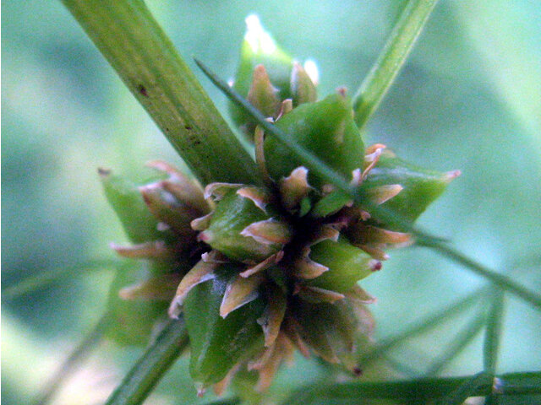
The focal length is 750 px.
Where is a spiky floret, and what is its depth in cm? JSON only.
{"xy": [272, 233], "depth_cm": 2.5}
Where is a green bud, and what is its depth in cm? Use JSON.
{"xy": [219, 330], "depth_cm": 2.6}
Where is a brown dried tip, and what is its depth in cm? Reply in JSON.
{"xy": [294, 188], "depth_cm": 2.6}
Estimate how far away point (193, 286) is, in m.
0.03
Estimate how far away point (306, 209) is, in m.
0.03
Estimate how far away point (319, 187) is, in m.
0.03
